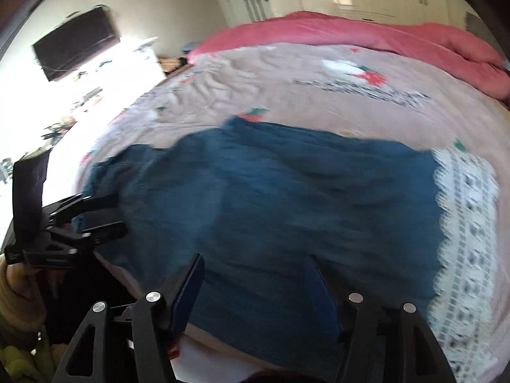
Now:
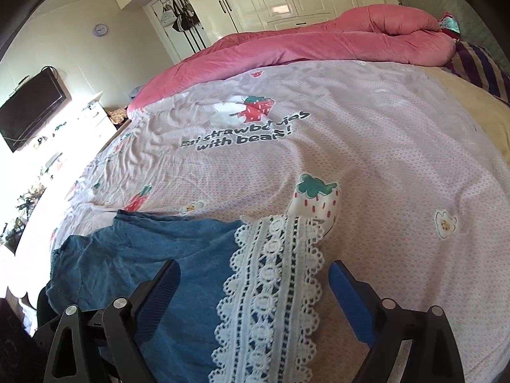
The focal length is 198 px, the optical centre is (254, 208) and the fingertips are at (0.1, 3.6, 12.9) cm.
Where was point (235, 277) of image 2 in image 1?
[445, 194]
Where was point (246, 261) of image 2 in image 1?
[452, 181]
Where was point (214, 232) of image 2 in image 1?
[399, 154]
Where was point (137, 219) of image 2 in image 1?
[274, 128]
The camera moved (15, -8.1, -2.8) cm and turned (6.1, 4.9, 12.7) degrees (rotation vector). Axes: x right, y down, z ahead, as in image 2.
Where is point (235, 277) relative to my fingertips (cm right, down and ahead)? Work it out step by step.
Same point in image 1: (445, 194)
Lens distortion: too large to triangulate
Depth by eye ≈ 13.8 cm
Right of the camera ≈ -1.4 cm
Down from the camera ≈ 5.0 cm
From the fingertips = (right, down, depth) − fingertips = (-1.4, 5.0, 13.8) − (0.1, 3.6, 12.9) = (-1.5, 1.4, 0.9) cm
Between the fingers? maybe
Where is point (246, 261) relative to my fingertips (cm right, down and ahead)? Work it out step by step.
Same point in image 1: (452, 181)
Lens distortion: too large to triangulate
Depth by eye ≈ 13.8 cm
Right of the camera = (x − centre x) × depth ÷ focal length = (246 − 254) × 13.8 ÷ 198 = -0.6 cm
Down from the camera = (y − centre y) × depth ÷ focal length = (261 − 208) × 13.8 ÷ 198 = 3.7 cm
From the fingertips = (right, down, depth) − fingertips = (-0.6, 3.7, 13.8) − (0.1, 3.6, 12.9) = (-0.7, 0.1, 0.9) cm
Between the fingers? maybe
